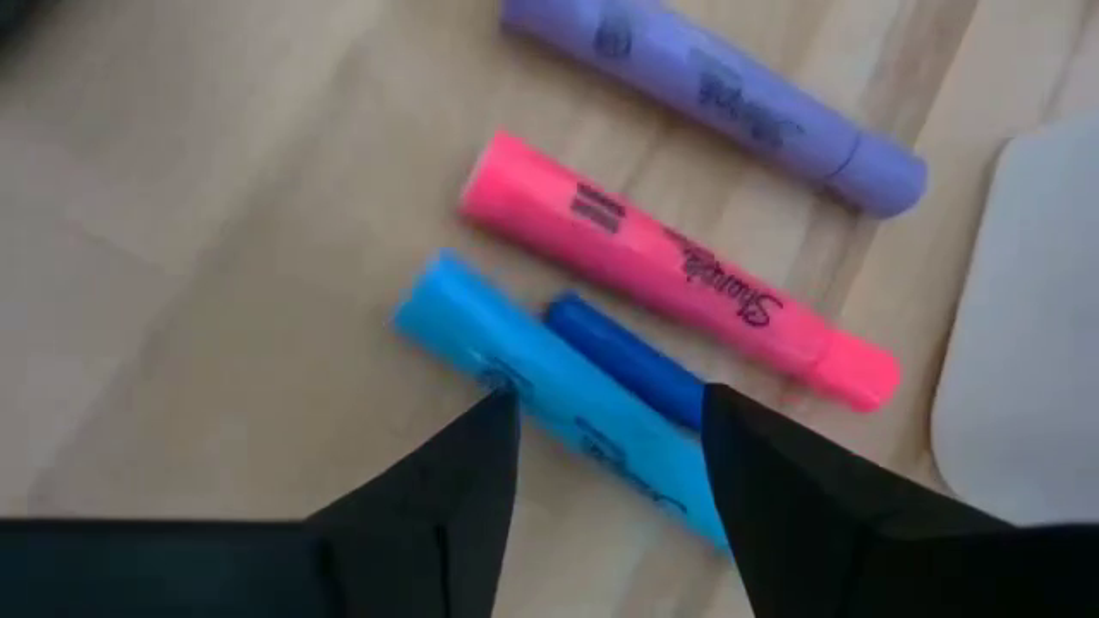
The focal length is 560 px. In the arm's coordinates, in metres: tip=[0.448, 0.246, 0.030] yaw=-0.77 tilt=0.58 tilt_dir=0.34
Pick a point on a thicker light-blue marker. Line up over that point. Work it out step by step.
Thicker light-blue marker: pixel (550, 395)
Spot straight below the gripper: (605, 408)
Error right in the picture ≈ -0.011 m
Error up in the picture ≈ 0.002 m
Picture right, in the arm's axes = (cos(yaw), sin(yaw)) = (cos(-0.77), sin(-0.77)) = (0.718, -0.696)
Picture up, in the arm's axes = (-sin(yaw), cos(yaw)) = (0.696, 0.718)
Move = error right × picture right + error up × picture up = -0.011 × (0.718, -0.696) + 0.002 × (0.696, 0.718) = (-0.007, 0.009) m
Target = tip + move = (0.448, 0.246) + (-0.007, 0.009) = (0.441, 0.255) m
Length of the move = √((-0.007)² + 0.009²) = 0.011 m
Lined up before moving (within 0.02 m)? 0.011 < 0.02, so yes
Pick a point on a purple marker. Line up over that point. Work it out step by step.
Purple marker: pixel (722, 96)
Spot straight below the gripper: (605, 408)
Error right in the picture ≈ 0.027 m
Error up in the picture ≈ 0.068 m
Picture right, in the arm's axes = (cos(yaw), sin(yaw)) = (cos(-0.77), sin(-0.77)) = (0.718, -0.696)
Picture up, in the arm's axes = (-sin(yaw), cos(yaw)) = (0.696, 0.718)
Move = error right × picture right + error up × picture up = 0.027 × (0.718, -0.696) + 0.068 × (0.696, 0.718) = (0.067, 0.030) m
Target = tip + move = (0.448, 0.246) + (0.067, 0.030) = (0.515, 0.276) m
Length of the move = √(0.067² + 0.030²) = 0.073 m
Lined up before moving (within 0.02 m)? 0.073 ≥ 0.02, so no
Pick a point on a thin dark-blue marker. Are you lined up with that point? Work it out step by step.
Thin dark-blue marker: pixel (627, 363)
Spot straight below the gripper: (605, 408)
Error right in the picture ≈ 0.007 m
Error up in the picture ≈ 0.009 m
Picture right, in the arm's axes = (cos(yaw), sin(yaw)) = (cos(-0.77), sin(-0.77)) = (0.718, -0.696)
Picture up, in the arm's axes = (-sin(yaw), cos(yaw)) = (0.696, 0.718)
Move = error right × picture right + error up × picture up = 0.007 × (0.718, -0.696) + 0.009 × (0.696, 0.718) = (0.011, 0.002) m
Target = tip + move = (0.448, 0.246) + (0.011, 0.002) = (0.459, 0.248) m
Length of the move = √(0.011² + 0.002²) = 0.011 m
Lined up (within 0.02 m)? 0.011 < 0.02, so yes
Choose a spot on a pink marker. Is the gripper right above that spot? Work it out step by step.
Pink marker: pixel (679, 277)
Spot straight below the gripper: (605, 408)
Error right in the picture ≈ 0.016 m
Error up in the picture ≈ 0.027 m
Picture right, in the arm's axes = (cos(yaw), sin(yaw)) = (cos(-0.77), sin(-0.77)) = (0.718, -0.696)
Picture up, in the arm's axes = (-sin(yaw), cos(yaw)) = (0.696, 0.718)
Move = error right × picture right + error up × picture up = 0.016 × (0.718, -0.696) + 0.027 × (0.696, 0.718) = (0.030, 0.008) m
Target = tip + move = (0.448, 0.246) + (0.030, 0.008) = (0.478, 0.254) m
Length of the move = √(0.030² + 0.008²) = 0.031 m
Lined up (within 0.02 m)? 0.031 ≥ 0.02, so no
